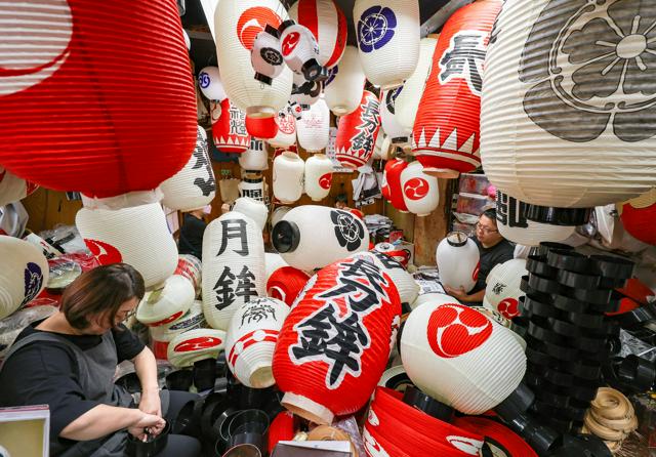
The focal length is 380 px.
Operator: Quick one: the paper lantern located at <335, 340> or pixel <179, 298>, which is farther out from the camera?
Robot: pixel <179, 298>
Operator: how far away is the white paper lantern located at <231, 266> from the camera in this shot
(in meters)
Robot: roughly 1.932 meters
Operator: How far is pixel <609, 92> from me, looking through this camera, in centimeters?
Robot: roughly 78.7 centimeters
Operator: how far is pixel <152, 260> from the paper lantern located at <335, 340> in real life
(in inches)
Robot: roughly 31.2 inches
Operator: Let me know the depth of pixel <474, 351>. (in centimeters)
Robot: roughly 110.8 centimeters
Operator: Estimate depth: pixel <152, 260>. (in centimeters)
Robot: roughly 148.0 centimeters
